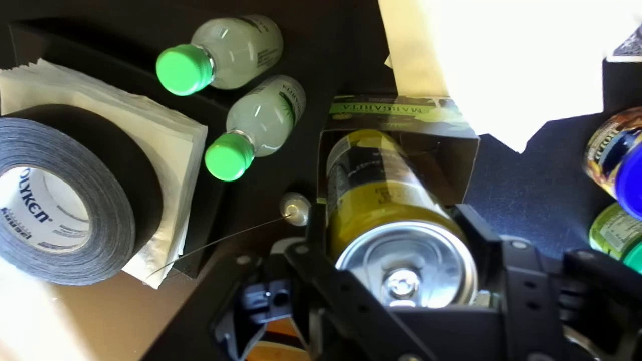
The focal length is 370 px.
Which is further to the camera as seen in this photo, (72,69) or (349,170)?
(72,69)

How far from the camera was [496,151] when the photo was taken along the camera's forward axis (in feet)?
1.211

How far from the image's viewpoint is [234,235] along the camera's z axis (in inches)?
17.88

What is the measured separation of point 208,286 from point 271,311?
2.5cm

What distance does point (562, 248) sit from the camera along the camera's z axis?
0.409m

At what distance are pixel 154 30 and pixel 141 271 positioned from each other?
238mm

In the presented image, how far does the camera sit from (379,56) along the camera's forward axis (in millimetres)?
340

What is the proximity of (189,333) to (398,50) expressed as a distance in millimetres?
304

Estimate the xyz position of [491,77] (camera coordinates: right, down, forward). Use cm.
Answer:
(15.1, -9.5, 33.2)

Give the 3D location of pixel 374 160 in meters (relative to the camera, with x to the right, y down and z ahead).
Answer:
(0.026, -0.011, 0.185)

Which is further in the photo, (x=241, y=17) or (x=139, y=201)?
(x=139, y=201)

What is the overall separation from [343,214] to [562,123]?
0.305 metres

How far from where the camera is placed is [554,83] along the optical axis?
1.071ft

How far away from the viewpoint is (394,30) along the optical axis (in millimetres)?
322

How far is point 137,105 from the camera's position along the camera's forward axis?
13.06 inches

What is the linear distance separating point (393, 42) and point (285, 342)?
31.1 cm

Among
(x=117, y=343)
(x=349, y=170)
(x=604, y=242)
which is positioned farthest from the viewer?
(x=117, y=343)

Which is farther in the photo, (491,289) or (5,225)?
(5,225)

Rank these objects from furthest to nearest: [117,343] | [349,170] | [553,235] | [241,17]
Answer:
[117,343], [553,235], [241,17], [349,170]

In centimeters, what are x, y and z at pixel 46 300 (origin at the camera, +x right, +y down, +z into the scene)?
(-41.4, 17.5, 55.0)

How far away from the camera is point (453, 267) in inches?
5.41

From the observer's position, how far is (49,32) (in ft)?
1.089

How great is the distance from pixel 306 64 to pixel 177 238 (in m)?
0.218
